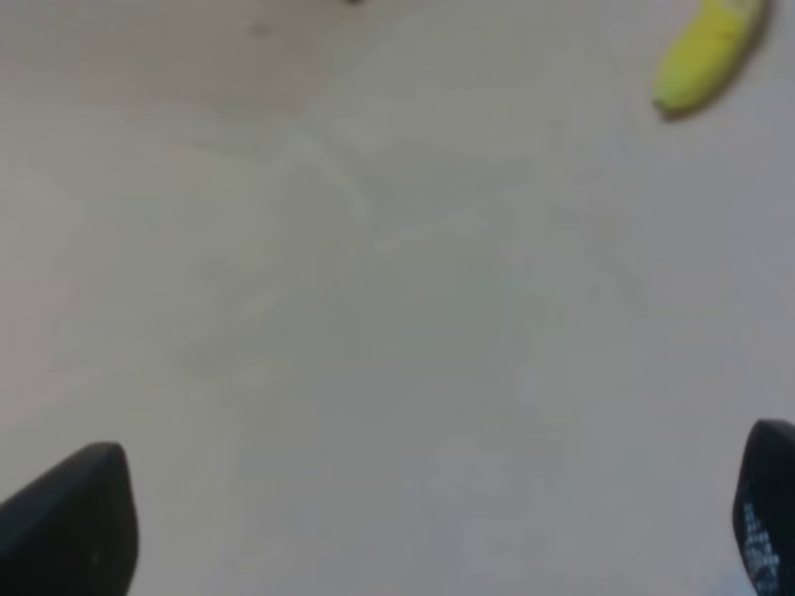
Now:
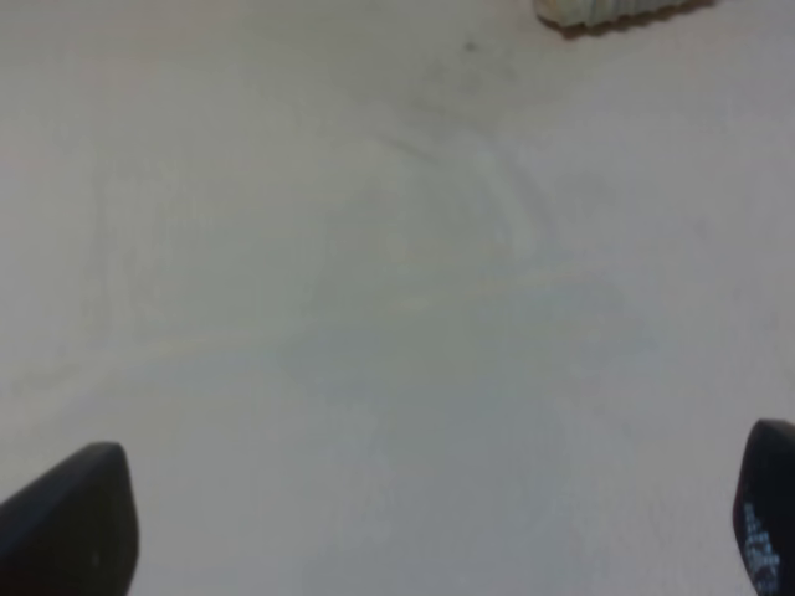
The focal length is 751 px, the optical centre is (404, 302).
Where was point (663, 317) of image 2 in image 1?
[526, 256]
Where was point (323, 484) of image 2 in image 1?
[225, 498]
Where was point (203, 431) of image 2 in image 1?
hidden
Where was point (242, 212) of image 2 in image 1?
[82, 236]
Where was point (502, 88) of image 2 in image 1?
[329, 57]
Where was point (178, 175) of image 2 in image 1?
[3, 210]
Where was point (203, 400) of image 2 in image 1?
[79, 442]
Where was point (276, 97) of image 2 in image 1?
[94, 106]
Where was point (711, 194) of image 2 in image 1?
[549, 127]
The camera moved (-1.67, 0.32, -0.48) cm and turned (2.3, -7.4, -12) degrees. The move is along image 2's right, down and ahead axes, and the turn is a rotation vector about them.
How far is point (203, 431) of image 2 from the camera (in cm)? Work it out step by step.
Match in image 1: hidden, so can't triangulate
Depth by eye: about 36.5 cm
